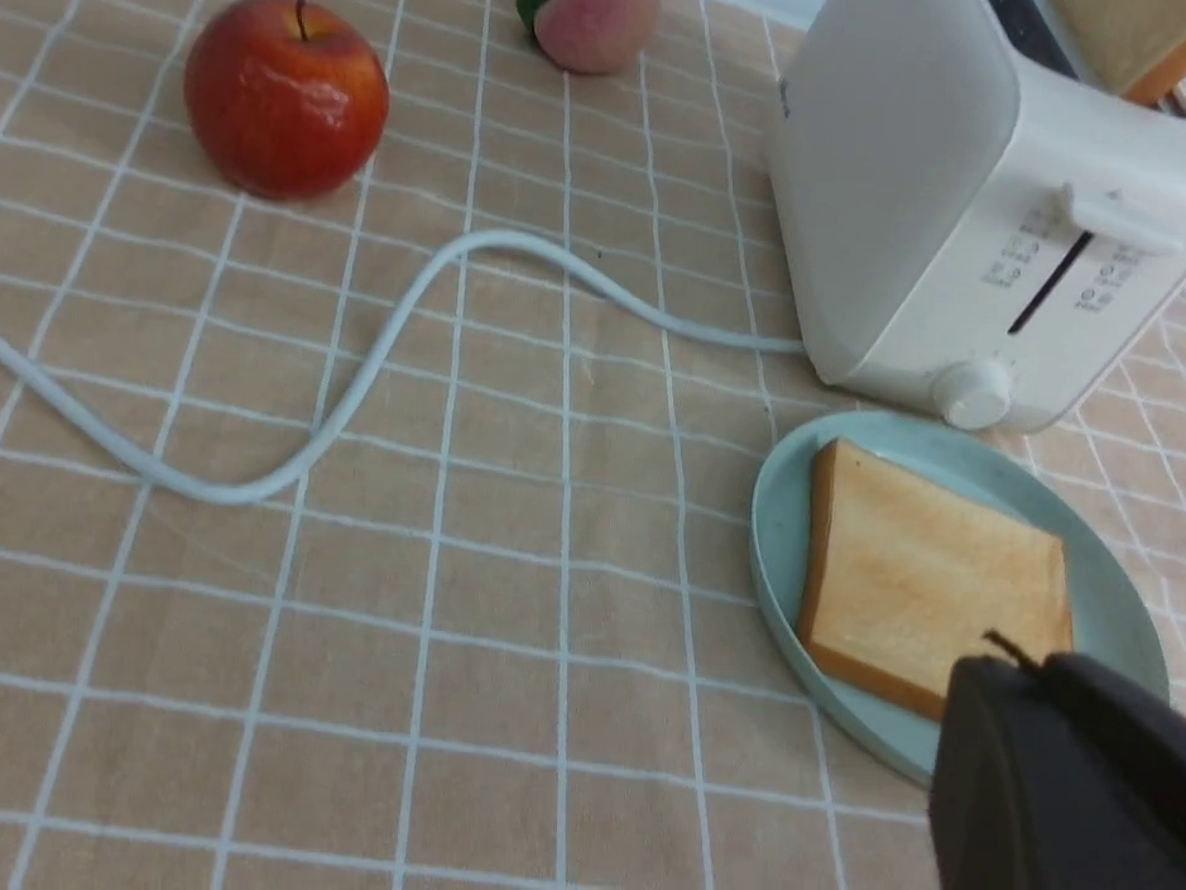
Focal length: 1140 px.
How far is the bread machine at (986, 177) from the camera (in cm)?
47.5
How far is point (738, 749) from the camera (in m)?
0.394
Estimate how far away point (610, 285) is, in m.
0.518
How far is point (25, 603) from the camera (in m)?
0.328
